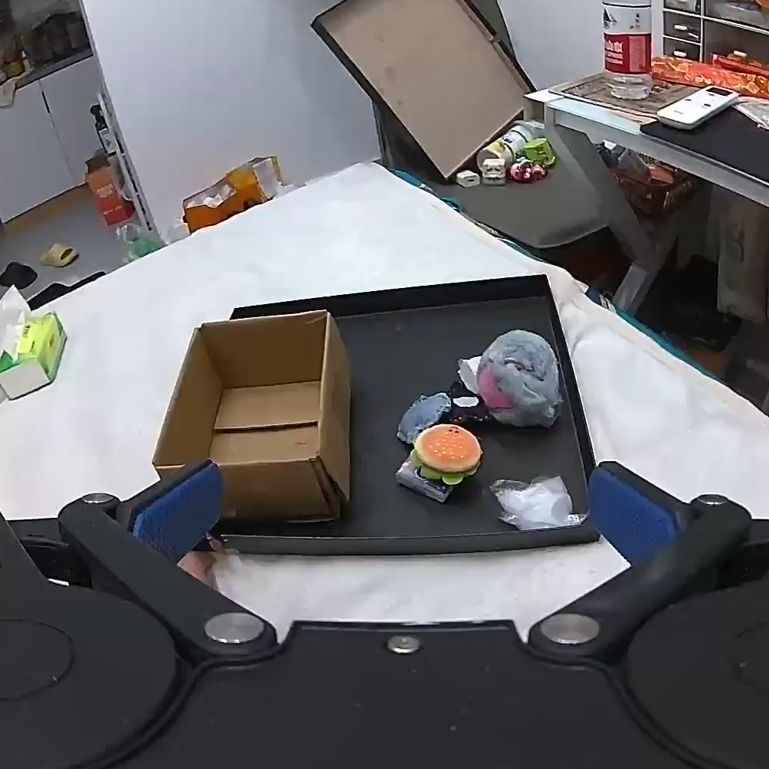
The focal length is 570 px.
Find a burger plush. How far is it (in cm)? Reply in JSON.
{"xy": [445, 455], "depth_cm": 48.5}
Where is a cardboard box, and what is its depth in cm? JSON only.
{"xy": [262, 389], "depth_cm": 63.3}
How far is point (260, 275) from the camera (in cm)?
87.4
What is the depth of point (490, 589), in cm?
43.0
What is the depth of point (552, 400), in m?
0.532
